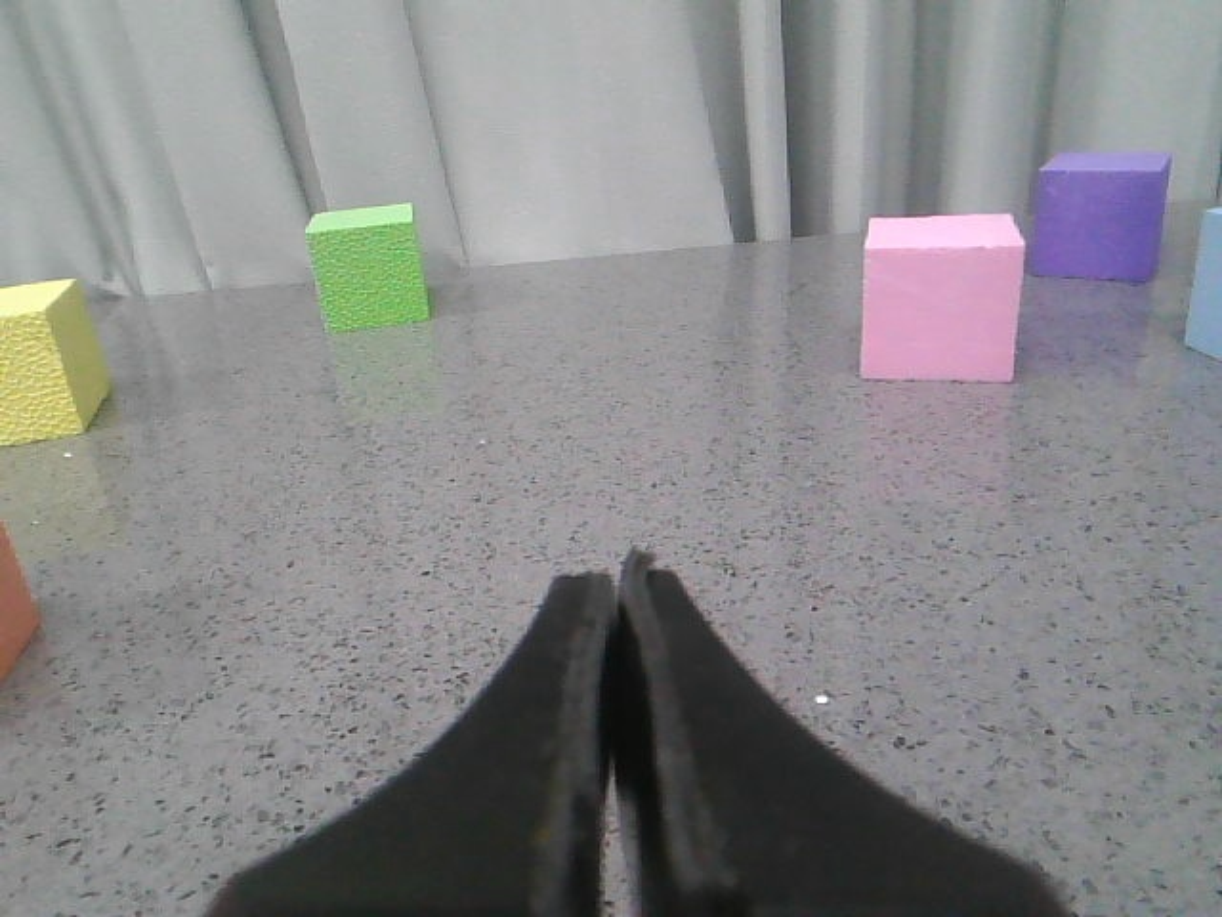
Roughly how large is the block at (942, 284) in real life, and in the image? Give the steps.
Actual size: about 7.6 cm
Edge pixels: (941, 378), (944, 216)
Size in the image = sqrt((944 - 941)^2 + (378 - 216)^2) = 162 px
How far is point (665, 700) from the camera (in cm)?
8.4
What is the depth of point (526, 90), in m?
0.652
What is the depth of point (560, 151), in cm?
66.5
